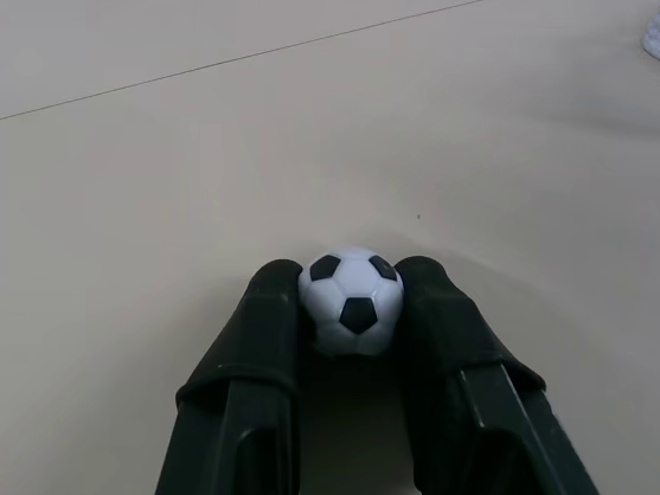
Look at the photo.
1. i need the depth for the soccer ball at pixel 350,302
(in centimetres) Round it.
approx. 8cm
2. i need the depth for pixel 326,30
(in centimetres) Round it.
approx. 17cm
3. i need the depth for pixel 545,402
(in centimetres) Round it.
approx. 6cm
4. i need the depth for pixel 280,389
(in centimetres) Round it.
approx. 6cm
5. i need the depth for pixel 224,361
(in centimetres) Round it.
approx. 6cm
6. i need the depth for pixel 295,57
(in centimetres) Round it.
approx. 16cm
